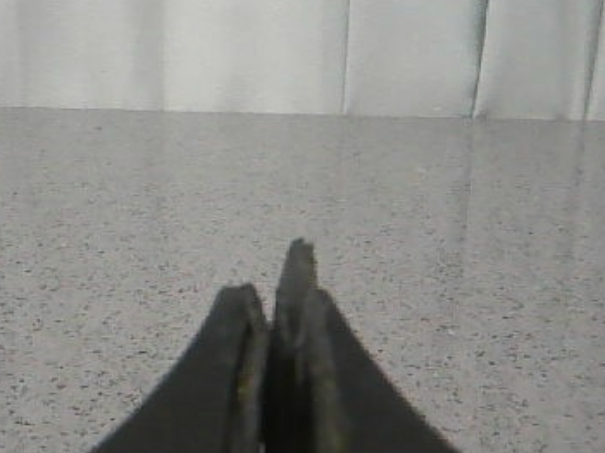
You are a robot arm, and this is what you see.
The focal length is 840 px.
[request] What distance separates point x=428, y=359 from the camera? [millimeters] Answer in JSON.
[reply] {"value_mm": 356}
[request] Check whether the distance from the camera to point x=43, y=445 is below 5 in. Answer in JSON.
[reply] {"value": false}
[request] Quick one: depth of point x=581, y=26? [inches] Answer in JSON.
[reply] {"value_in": 28.8}
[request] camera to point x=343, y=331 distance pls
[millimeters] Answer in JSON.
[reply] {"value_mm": 107}
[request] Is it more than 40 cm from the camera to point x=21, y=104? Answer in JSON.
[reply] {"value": true}
